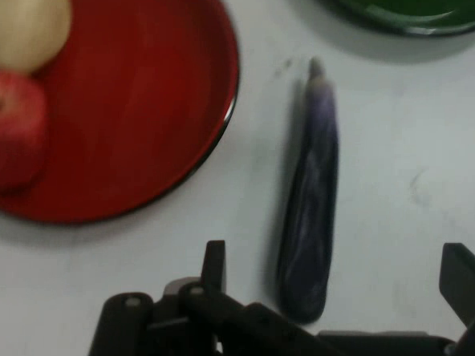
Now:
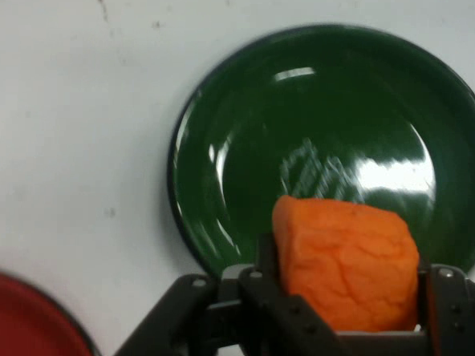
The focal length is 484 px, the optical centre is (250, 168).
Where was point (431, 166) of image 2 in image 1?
out of view
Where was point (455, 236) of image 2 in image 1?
out of view
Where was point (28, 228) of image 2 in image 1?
out of view
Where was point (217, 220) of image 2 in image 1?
out of view
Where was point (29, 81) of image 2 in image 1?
out of view
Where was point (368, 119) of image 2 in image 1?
out of view
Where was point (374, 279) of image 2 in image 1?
out of view
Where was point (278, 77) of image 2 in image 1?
out of view
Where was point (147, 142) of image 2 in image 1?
out of view
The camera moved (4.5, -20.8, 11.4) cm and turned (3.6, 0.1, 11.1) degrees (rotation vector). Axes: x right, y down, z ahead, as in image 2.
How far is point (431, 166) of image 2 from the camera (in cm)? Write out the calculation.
Same point in image 1: out of view, so can't triangulate
Estimated depth: about 35.3 cm
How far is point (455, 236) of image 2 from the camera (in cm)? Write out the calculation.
Same point in image 1: out of view, so can't triangulate
Estimated depth: about 32.9 cm
